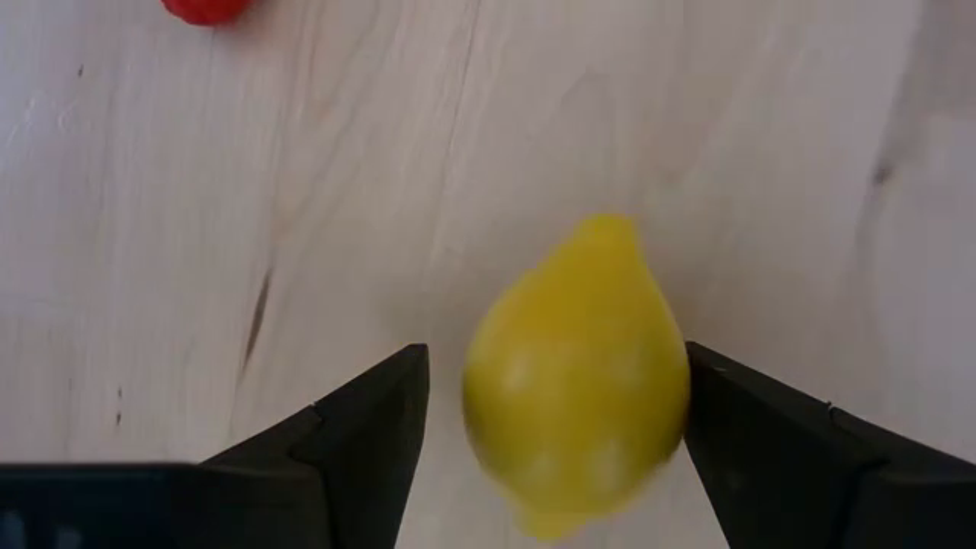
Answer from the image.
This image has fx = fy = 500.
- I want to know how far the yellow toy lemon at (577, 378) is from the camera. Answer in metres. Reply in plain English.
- From the lens, the yellow toy lemon at (577, 378) is about 0.082 metres away.
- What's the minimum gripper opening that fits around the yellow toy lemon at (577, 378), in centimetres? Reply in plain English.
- The estimated width of the yellow toy lemon at (577, 378) is 4.3 centimetres.
